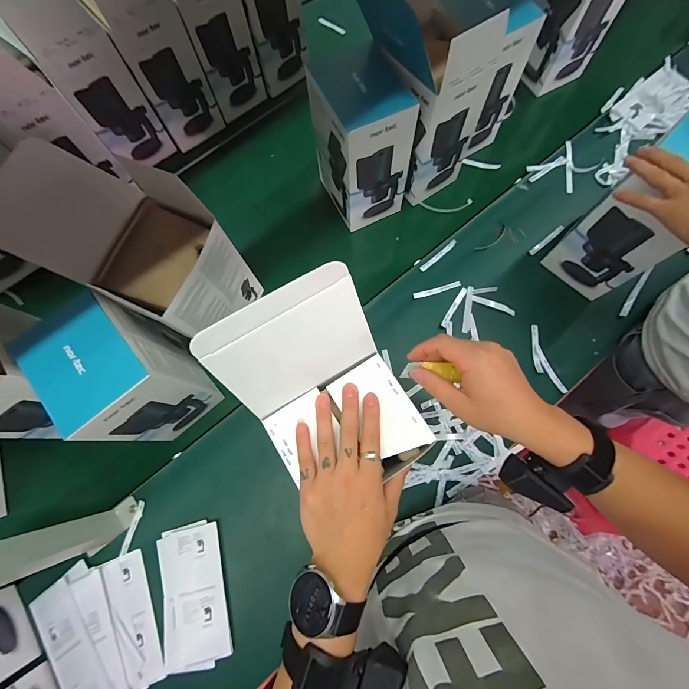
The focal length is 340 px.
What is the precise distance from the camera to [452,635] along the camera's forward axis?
0.271 metres

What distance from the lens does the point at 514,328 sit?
0.617m

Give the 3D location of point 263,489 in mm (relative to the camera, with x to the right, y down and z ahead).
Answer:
(-134, 241, 569)

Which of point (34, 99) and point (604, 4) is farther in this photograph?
point (604, 4)

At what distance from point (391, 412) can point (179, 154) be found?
0.745 meters

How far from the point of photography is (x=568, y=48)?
661 millimetres

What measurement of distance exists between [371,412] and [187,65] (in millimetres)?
716

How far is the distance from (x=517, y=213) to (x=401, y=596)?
68.1 cm

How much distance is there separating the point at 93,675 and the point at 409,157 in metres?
0.919

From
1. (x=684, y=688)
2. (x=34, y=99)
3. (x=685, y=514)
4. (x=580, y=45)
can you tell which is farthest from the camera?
(x=580, y=45)

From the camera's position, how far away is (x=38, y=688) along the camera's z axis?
48.3 centimetres

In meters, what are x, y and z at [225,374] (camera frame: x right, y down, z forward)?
(-0.107, 0.027, 0.306)

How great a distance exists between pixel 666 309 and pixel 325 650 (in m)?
0.655

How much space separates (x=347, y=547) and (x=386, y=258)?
655mm

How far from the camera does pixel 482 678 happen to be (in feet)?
0.778

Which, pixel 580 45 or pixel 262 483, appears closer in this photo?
pixel 262 483

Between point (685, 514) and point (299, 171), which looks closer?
point (685, 514)

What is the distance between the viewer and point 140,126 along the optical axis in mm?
666

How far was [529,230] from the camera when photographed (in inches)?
26.31

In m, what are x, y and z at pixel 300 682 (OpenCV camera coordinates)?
(-0.034, 0.264, 0.267)

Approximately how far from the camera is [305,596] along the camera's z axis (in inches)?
11.36

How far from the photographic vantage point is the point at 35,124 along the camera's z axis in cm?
50.7

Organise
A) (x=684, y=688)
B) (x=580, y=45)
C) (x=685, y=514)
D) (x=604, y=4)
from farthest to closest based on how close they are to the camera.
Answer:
(x=580, y=45), (x=604, y=4), (x=685, y=514), (x=684, y=688)
